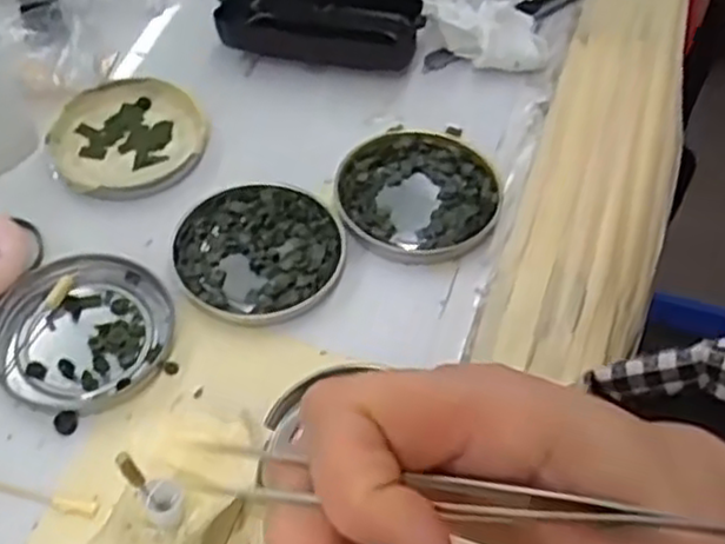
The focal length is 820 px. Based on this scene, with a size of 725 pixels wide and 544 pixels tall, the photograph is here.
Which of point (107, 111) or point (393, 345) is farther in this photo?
point (107, 111)

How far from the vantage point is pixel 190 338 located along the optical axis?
1.162ft

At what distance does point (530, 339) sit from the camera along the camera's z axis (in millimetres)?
361

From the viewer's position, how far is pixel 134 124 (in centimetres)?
43.9

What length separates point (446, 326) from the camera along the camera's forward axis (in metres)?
0.366

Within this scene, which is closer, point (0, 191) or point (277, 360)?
point (277, 360)

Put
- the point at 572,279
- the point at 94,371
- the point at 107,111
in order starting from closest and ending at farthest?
1. the point at 94,371
2. the point at 572,279
3. the point at 107,111

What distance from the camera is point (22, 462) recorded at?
0.317 m

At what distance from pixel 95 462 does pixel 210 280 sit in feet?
0.325

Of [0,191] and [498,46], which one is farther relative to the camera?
[498,46]

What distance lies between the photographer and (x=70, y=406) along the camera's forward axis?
33.3 cm

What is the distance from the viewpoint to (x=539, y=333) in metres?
0.363

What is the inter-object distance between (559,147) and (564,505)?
28.8 cm

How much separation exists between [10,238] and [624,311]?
280 millimetres

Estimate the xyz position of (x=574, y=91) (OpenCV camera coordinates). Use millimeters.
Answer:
(113, -95, 461)

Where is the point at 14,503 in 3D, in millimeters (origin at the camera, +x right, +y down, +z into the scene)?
(-136, 91, 307)

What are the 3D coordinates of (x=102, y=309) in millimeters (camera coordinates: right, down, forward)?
(-118, 17, 365)

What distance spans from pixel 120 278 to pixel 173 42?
0.576 feet

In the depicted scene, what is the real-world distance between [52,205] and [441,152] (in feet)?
0.645

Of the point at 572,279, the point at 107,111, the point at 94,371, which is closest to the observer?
the point at 94,371

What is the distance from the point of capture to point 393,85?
17.84 inches

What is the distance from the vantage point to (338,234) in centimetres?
38.9

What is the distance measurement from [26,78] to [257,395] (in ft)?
0.740
